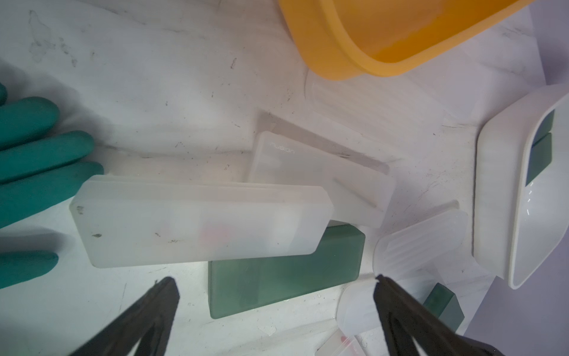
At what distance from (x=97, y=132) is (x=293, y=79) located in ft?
0.576

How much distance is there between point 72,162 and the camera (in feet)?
0.464

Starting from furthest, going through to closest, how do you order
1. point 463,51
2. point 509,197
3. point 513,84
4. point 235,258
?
point 513,84, point 509,197, point 463,51, point 235,258

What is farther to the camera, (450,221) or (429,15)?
(450,221)

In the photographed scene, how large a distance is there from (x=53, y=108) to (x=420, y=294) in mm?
552

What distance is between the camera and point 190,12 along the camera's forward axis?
159 millimetres

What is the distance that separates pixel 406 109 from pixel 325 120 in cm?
12.4

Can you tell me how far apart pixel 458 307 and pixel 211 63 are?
58.3 centimetres

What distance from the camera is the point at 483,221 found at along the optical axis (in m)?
0.418

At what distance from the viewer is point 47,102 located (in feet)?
0.411

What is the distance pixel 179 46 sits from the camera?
0.161 meters

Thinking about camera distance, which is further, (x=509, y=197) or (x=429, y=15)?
(x=509, y=197)

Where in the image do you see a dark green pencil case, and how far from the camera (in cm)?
(286, 268), 23.0 cm

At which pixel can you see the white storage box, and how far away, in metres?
(493, 185), 0.372 metres

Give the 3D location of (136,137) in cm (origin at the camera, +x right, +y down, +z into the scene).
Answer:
(-12.3, -3.1, 16.3)

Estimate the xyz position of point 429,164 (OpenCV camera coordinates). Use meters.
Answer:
(0.237, -0.022, 0.333)

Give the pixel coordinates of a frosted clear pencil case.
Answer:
[199, 222]

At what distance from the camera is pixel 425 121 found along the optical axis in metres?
0.290

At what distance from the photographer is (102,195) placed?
13.0cm

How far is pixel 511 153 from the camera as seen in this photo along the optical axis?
12.72 inches
